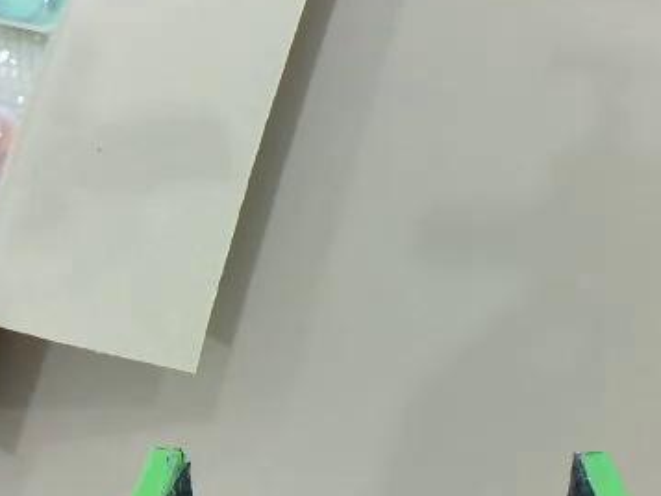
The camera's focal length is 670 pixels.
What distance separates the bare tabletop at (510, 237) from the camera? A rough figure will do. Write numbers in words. forty-one centimetres
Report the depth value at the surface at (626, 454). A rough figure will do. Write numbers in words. forty centimetres
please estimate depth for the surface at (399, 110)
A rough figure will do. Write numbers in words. forty-two centimetres
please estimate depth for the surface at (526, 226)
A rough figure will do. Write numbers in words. forty-two centimetres
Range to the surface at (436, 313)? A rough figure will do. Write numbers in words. forty-one centimetres
